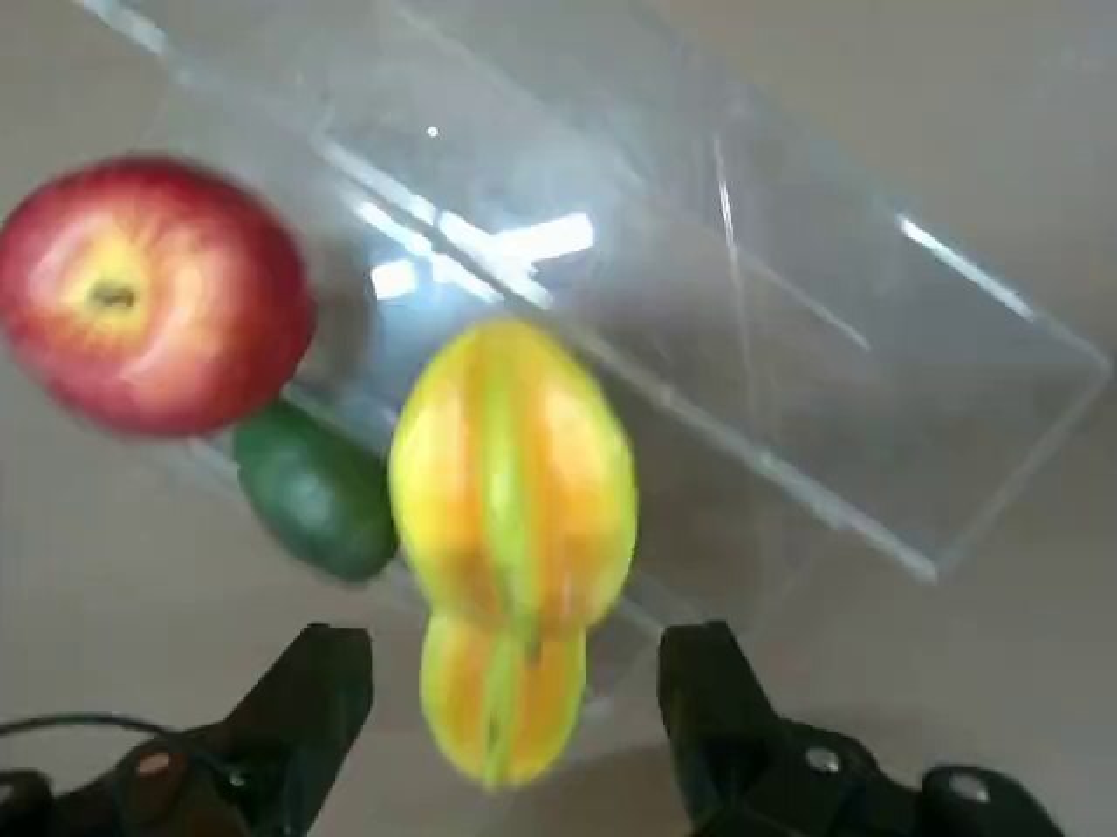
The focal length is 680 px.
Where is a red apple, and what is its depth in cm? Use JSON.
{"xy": [156, 295], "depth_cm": 17.0}
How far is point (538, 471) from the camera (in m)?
0.189
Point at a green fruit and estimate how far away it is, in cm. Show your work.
Position in the image: (318, 494)
Endpoints: (282, 545), (348, 436)
Apparent size = √((348 − 282)² + (545 − 436)²) = 127 px
Actual size ≈ 5.1 cm
Distance = focal length × actual size / apparent size = 680 × 5.1 / 127 = 27.3 cm
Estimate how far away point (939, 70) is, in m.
0.306
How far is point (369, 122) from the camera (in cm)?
31.3
